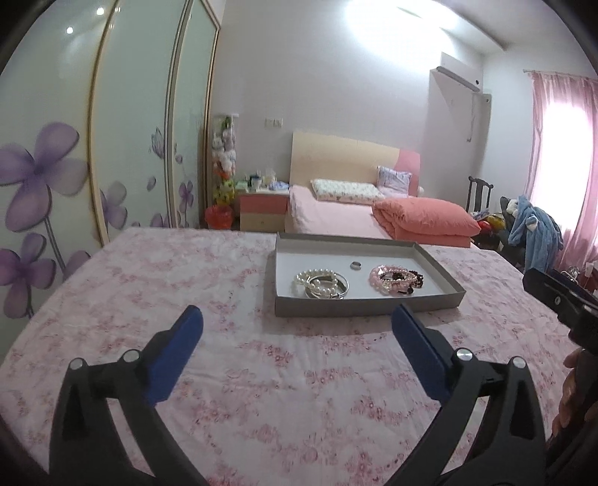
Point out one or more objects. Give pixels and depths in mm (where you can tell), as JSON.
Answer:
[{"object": "bed", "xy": [336, 217], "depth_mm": 1633}, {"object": "folded coral quilt", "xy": [426, 221], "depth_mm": 1266}, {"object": "nightstand", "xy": [262, 209], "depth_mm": 2092}, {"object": "flowered sliding wardrobe", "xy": [56, 168]}, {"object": "small silver ring", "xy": [355, 264]}, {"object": "cloth-covered table", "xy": [262, 374], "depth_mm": 213}]

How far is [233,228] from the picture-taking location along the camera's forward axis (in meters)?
2.24

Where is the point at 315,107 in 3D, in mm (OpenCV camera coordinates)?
(172, -1394, 2042)

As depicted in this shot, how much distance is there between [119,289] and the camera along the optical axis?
0.944ft

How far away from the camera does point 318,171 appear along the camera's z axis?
226.0 centimetres

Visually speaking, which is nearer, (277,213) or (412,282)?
(412,282)

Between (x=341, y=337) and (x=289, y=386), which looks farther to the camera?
(x=341, y=337)

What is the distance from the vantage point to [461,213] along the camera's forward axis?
51.64 inches

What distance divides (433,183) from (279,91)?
6.982 feet

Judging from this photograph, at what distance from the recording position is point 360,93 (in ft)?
6.56

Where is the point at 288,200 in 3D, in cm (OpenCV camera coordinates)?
(-9.2, -40.2, 208.6)

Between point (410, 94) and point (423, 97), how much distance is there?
19.1cm

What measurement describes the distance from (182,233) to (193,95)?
1.69 meters

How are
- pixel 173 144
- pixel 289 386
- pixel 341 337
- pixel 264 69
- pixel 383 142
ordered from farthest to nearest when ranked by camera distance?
pixel 383 142 > pixel 264 69 > pixel 173 144 > pixel 341 337 > pixel 289 386

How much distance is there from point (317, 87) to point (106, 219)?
7.158 ft

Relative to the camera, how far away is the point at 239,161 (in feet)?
7.24

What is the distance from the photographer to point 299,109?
6.698 ft

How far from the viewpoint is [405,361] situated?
235 mm
